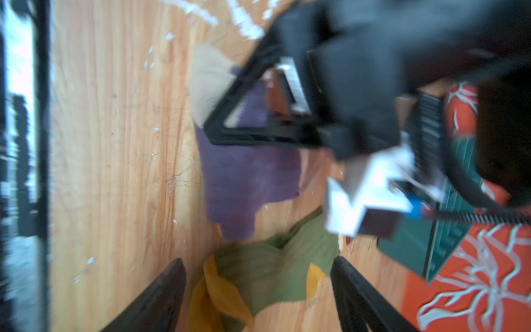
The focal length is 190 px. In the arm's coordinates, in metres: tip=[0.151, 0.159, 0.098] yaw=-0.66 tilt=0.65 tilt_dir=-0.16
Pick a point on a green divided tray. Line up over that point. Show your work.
Green divided tray: pixel (423, 244)
Where the gripper would land: (204, 207)
Error right in the picture ≈ 0.331 m
Error up in the picture ≈ -0.114 m
Picture right, in the arm's axes = (cos(yaw), sin(yaw)) = (cos(-0.66), sin(-0.66)) = (0.790, -0.613)
Picture up, in the arm's axes = (-sin(yaw), cos(yaw)) = (0.613, 0.790)
Move = error right × picture right + error up × picture up = 0.331 × (0.790, -0.613) + (-0.114) × (0.613, 0.790) = (0.192, -0.293) m
Target = tip + move = (0.151, 0.159) + (0.192, -0.293) = (0.343, -0.134) m
Length of the move = √(0.192² + (-0.293)²) = 0.350 m
Lined up to begin with (within 0.02 m)? 0.350 ≥ 0.02, so no
